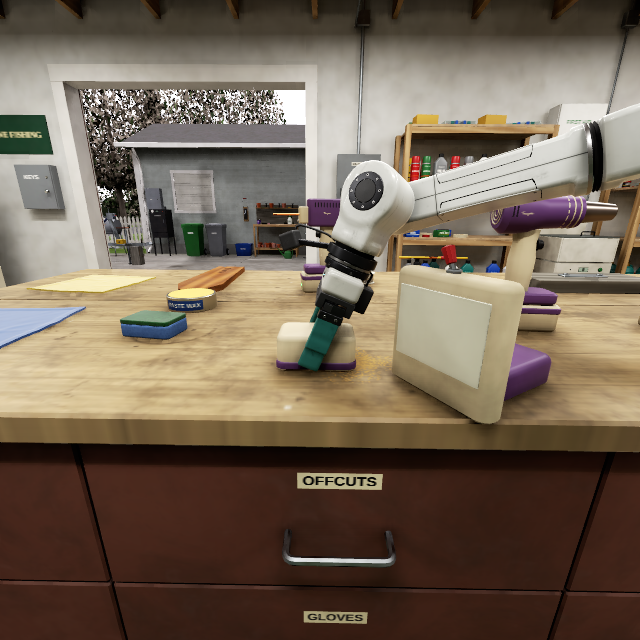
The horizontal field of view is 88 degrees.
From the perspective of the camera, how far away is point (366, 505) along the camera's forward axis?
41.6 centimetres

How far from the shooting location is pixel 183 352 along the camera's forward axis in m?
0.524

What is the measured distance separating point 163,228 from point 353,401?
10058 mm

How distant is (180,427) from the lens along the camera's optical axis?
361 millimetres

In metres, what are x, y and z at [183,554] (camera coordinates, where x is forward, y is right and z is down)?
(0.445, -0.184, 0.317)

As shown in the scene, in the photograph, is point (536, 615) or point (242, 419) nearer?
point (242, 419)

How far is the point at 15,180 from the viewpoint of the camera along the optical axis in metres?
2.932

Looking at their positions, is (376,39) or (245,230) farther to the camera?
(245,230)

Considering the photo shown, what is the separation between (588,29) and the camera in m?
2.546

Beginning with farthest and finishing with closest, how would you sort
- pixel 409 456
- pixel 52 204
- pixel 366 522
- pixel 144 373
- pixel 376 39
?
pixel 52 204 → pixel 376 39 → pixel 144 373 → pixel 366 522 → pixel 409 456

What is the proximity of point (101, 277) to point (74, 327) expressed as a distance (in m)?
0.575

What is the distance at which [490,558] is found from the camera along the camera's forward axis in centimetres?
44.0

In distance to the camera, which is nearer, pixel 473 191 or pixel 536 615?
pixel 473 191

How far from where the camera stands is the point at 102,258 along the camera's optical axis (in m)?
3.194

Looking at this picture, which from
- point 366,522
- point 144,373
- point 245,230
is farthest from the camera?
point 245,230

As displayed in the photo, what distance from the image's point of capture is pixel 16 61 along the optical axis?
8.729 ft

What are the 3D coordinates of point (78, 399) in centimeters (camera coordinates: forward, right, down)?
(38.9, -28.5, 9.4)

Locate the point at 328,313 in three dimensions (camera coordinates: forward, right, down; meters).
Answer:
(0.414, 0.011, -0.008)

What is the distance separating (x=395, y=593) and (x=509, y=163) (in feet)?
1.905

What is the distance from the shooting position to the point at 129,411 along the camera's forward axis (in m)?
0.366

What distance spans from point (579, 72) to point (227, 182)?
8.290 metres

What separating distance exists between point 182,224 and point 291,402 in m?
9.658

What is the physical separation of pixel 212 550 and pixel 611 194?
392.1cm
